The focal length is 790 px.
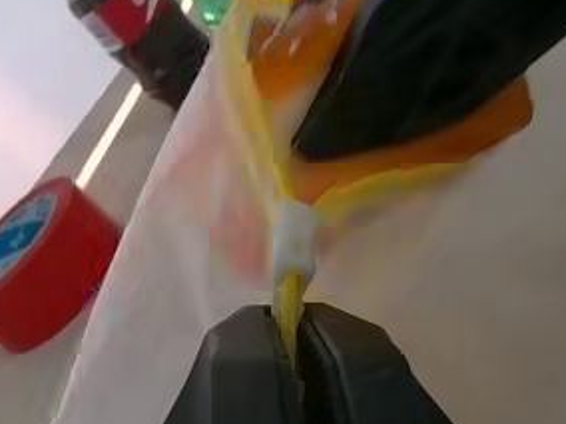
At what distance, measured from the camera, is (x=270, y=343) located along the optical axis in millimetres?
83

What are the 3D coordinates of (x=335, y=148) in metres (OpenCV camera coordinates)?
(0.008, -0.010, 0.127)

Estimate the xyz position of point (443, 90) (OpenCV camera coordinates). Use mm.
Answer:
(24, -18, 124)

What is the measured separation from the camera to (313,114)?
0.125m

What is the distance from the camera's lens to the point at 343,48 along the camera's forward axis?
12.4 centimetres

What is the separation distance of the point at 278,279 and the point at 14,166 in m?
0.834

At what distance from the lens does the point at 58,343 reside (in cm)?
44.4

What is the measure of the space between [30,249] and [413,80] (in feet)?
1.214

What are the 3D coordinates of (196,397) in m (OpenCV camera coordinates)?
(-0.008, 0.018, 0.074)

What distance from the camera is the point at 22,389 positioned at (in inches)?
16.92

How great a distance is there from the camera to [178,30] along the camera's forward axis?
55.1cm

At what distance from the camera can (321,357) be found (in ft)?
0.265

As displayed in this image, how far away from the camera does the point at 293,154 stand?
0.421ft

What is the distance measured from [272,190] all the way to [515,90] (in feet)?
0.148

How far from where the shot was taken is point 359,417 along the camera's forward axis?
0.229 feet
